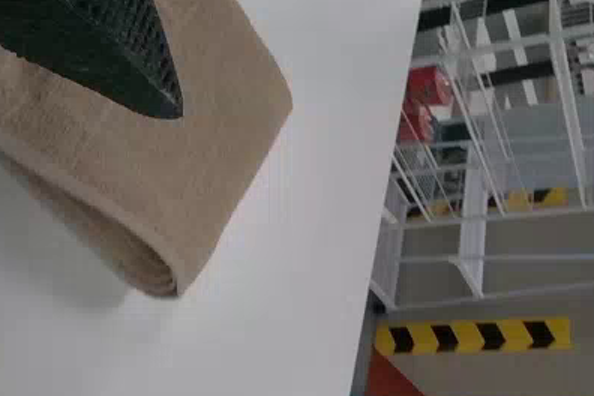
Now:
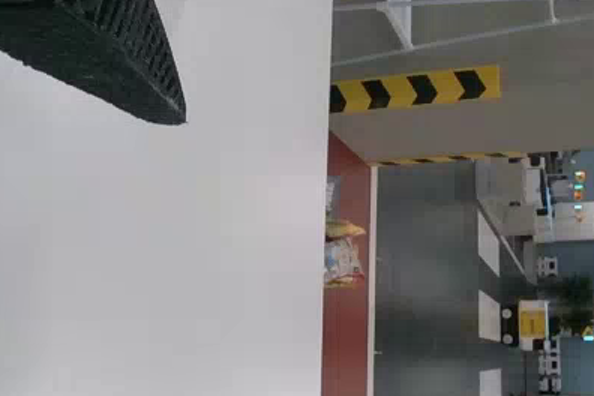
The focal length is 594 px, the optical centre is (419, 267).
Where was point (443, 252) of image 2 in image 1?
out of view
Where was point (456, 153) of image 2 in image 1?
out of view
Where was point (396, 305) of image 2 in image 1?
out of view
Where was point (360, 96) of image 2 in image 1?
[429, 339]
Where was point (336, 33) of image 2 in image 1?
[411, 279]
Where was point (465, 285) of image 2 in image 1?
out of view
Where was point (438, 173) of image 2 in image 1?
out of view
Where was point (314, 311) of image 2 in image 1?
out of view
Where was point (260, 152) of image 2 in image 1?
out of view
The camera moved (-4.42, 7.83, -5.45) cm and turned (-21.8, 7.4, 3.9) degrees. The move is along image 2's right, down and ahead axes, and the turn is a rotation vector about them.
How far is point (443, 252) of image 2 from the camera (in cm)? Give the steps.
Same point in image 1: out of view, so can't triangulate
Estimated depth ≈ 503.3 cm
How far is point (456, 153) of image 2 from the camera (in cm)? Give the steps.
Same point in image 1: out of view, so can't triangulate
Estimated depth ≈ 294.7 cm
